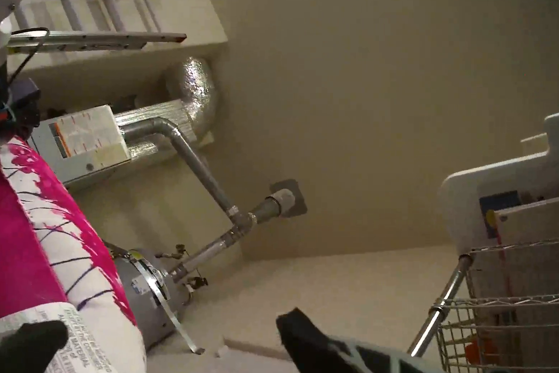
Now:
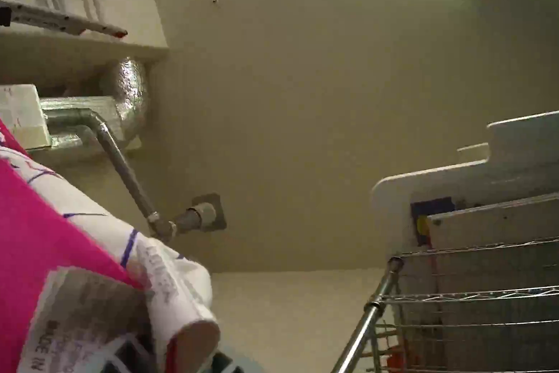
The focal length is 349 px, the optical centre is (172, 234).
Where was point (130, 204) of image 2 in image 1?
[208, 200]
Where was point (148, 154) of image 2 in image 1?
[222, 147]
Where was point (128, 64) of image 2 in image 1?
[191, 64]
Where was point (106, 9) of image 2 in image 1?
[163, 16]
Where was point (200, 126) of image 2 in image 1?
[269, 113]
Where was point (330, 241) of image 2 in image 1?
[416, 218]
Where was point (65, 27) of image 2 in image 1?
[128, 45]
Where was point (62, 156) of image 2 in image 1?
[140, 164]
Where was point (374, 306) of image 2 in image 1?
[437, 311]
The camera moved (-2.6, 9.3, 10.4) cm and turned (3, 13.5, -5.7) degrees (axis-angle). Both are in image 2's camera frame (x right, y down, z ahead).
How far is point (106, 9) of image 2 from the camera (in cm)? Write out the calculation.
Same point in image 1: (163, 16)
Lens distortion: too large to triangulate
Depth by eye ~ 212.7 cm
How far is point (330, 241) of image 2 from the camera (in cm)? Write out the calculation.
Same point in image 1: (416, 218)
Lens distortion: too large to triangulate
Depth by eye ~ 214.1 cm
